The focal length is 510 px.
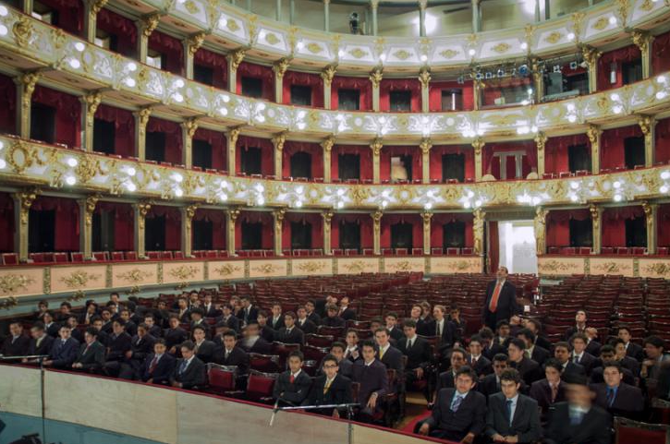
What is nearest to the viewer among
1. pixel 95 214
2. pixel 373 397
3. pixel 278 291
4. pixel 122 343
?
pixel 373 397

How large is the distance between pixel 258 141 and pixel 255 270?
6.69m

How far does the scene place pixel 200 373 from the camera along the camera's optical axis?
758cm

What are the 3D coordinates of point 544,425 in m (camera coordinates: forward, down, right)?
(5.63, 2.27, 2.35)

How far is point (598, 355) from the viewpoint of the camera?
7548 millimetres

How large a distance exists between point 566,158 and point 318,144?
1266cm

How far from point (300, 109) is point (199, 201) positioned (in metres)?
7.09

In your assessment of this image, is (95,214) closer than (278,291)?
No

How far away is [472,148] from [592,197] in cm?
700

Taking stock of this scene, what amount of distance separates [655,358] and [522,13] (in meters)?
24.7

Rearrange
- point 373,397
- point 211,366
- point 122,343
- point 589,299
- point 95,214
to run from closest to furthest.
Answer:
1. point 373,397
2. point 211,366
3. point 122,343
4. point 589,299
5. point 95,214

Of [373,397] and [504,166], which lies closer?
[373,397]

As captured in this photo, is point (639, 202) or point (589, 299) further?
point (639, 202)

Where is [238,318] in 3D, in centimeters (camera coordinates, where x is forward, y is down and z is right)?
(1163, 223, -220)

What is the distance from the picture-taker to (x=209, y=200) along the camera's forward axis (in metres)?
21.2

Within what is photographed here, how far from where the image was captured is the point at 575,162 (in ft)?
83.9

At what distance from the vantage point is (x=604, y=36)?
22328mm

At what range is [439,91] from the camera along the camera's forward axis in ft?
91.4

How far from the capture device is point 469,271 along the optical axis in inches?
998

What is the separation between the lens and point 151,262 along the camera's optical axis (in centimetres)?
1859

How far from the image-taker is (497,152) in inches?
1067

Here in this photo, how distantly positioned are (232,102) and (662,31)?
18244 mm

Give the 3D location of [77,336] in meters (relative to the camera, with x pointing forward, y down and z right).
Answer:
(9.97, 2.25, -5.06)
